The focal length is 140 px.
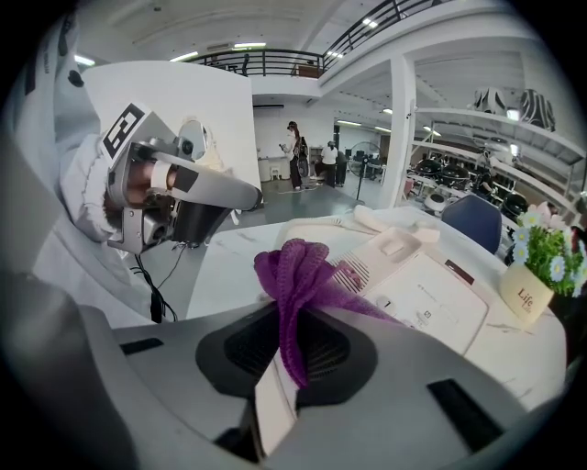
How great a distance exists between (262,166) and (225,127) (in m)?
2.749

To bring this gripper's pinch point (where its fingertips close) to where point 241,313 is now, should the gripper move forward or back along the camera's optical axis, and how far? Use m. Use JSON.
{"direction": "back", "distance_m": 0.029}

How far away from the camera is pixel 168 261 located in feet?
4.383

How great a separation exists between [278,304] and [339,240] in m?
0.218

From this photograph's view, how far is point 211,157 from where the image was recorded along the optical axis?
5.632 ft

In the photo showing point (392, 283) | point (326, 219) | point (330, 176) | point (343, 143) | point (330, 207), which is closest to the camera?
point (392, 283)

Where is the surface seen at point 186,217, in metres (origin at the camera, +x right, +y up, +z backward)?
(-0.110, 0.017, -0.124)

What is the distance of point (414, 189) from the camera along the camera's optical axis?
3775 mm

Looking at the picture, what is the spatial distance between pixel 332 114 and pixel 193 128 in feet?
14.997

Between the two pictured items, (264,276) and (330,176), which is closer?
(264,276)

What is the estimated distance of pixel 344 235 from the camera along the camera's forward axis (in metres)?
0.290

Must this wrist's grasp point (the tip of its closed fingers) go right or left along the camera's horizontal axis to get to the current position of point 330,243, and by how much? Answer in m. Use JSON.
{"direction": "right", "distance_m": 0.083}

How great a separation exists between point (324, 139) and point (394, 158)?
3.742m

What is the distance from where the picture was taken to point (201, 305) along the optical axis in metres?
0.153

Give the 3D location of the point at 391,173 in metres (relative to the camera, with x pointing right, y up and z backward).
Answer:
(1.388, 0.839, -1.607)

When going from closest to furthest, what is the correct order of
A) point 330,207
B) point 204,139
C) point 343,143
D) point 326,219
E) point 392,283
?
point 392,283, point 326,219, point 204,139, point 330,207, point 343,143

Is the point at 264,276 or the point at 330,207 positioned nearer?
the point at 264,276

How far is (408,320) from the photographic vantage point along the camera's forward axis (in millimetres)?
81

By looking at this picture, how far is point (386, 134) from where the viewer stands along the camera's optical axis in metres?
4.231

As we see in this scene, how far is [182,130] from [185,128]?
57 millimetres

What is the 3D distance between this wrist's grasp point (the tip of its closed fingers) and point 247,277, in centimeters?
11.1

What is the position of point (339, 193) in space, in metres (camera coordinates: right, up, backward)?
(1.205, 1.003, -3.318)

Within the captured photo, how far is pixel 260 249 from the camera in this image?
258 mm

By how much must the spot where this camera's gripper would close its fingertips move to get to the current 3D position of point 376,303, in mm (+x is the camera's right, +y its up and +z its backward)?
(81, -9, 4)

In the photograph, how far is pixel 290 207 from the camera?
8.180 ft

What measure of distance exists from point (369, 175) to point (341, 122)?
7.793ft

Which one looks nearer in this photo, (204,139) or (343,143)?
(204,139)
